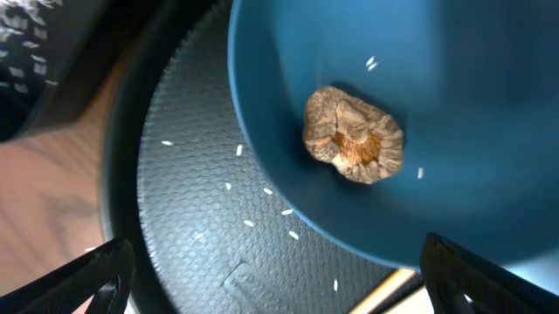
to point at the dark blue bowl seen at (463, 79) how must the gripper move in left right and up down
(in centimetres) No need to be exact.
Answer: 11 centimeters right, 4 centimeters up
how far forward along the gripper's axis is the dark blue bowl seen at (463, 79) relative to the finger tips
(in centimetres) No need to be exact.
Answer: about 10 centimeters
